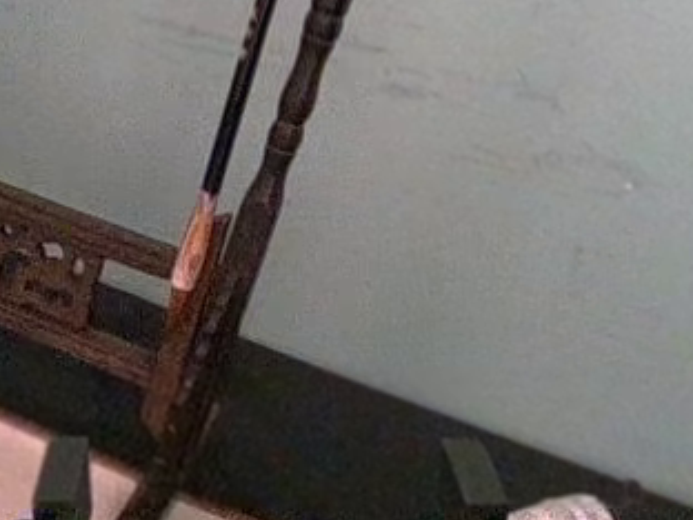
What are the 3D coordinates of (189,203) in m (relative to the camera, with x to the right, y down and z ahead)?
(-0.090, -0.033, 0.495)

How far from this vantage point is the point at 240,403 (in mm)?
450

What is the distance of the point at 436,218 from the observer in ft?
1.57

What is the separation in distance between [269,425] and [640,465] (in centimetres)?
21.0

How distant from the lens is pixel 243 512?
37.4 centimetres

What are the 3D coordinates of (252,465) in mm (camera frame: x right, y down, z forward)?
(-44, 94, 407)

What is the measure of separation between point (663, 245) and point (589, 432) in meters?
0.11

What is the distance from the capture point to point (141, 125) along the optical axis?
48.4 centimetres

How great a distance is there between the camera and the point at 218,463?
0.40 m

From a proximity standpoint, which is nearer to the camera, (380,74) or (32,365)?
(32,365)

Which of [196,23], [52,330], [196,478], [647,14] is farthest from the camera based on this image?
[196,23]

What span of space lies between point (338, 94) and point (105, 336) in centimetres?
19.2

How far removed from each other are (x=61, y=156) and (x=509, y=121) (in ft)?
0.83

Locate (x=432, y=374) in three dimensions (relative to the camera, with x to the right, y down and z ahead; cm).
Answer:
(4.6, 6.3, 50.9)

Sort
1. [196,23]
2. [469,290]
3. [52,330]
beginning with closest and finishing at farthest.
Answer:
[52,330], [196,23], [469,290]

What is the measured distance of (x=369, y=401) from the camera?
493 millimetres

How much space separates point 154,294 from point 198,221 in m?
0.22

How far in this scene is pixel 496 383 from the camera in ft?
1.66

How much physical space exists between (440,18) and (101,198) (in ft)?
0.72

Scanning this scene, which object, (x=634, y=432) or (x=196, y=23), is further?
(x=634, y=432)

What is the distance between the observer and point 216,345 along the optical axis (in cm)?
32.4

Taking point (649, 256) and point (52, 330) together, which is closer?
point (52, 330)

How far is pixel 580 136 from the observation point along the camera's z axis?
0.46 m
